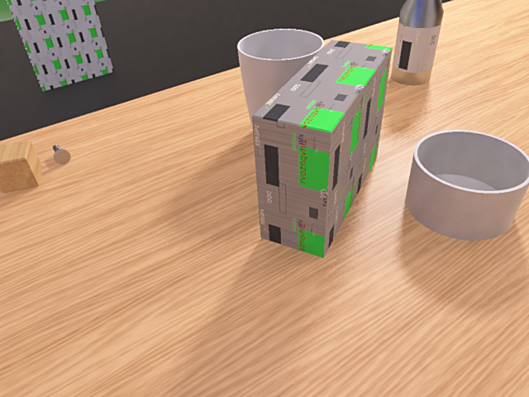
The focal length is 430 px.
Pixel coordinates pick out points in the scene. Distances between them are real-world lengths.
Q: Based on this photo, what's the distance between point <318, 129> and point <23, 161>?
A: 26 centimetres.
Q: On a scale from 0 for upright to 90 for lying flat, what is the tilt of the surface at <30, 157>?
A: 1°.
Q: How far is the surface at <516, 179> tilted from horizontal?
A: 89°.
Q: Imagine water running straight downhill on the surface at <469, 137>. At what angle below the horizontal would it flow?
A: 89°.
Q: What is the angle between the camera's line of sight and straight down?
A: 51°.
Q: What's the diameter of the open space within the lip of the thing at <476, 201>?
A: 7 centimetres.
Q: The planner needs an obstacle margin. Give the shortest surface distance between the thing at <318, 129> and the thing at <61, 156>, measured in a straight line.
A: 21 centimetres.
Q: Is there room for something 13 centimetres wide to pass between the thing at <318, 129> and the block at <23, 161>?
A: Yep.
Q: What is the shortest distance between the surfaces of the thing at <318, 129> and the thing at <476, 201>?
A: 3 centimetres.
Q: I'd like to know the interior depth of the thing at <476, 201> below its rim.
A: 4 centimetres.
